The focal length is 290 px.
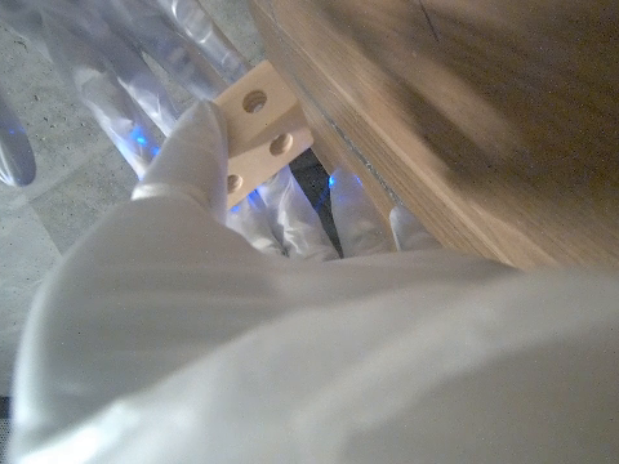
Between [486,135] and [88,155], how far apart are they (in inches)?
33.05

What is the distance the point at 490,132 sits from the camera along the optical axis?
0.150 metres

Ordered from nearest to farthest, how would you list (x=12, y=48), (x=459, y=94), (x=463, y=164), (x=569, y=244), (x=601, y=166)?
(x=601, y=166) → (x=569, y=244) → (x=459, y=94) → (x=463, y=164) → (x=12, y=48)

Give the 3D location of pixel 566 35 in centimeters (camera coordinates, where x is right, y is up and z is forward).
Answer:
(8.7, 6.1, 9.7)

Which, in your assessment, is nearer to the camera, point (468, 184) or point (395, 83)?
point (468, 184)

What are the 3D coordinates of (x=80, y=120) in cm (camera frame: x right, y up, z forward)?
(-50.5, 22.5, 64.8)

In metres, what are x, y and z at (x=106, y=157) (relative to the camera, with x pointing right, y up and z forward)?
(-0.501, 0.167, 0.721)

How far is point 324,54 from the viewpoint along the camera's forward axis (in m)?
0.329

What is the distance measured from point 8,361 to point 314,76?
1.453 metres

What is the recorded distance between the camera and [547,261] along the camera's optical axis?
0.156 m

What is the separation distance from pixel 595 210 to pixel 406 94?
0.132 meters

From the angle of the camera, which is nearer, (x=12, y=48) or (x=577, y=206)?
(x=577, y=206)

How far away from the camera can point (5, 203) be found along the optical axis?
705mm

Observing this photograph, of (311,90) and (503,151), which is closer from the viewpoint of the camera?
(503,151)

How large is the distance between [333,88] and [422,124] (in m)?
0.179

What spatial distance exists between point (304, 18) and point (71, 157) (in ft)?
2.183

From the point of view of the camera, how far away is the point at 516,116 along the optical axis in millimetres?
131

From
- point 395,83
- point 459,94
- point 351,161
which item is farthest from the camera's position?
point 351,161

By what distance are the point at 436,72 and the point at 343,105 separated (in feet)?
0.638

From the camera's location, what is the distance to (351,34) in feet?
0.803

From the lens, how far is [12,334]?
99.3 centimetres

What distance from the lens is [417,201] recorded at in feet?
0.936

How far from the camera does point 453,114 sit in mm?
171
